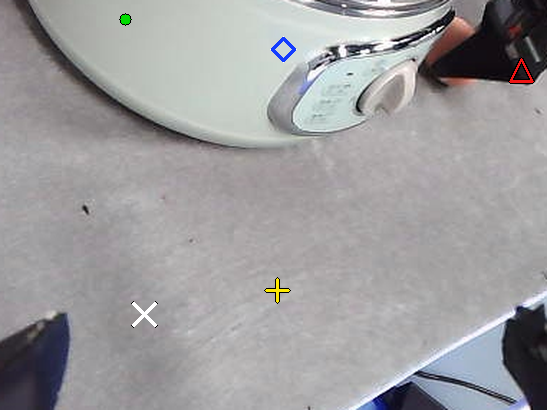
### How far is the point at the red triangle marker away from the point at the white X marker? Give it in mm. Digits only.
284

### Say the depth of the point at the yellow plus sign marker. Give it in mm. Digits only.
366

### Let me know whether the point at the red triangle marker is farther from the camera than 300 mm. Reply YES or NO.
YES.

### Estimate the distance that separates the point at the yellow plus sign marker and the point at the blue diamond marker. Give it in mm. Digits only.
137

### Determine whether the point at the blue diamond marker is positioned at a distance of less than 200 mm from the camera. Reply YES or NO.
NO.

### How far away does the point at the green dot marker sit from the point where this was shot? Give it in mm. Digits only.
304

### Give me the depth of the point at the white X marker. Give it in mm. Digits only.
328

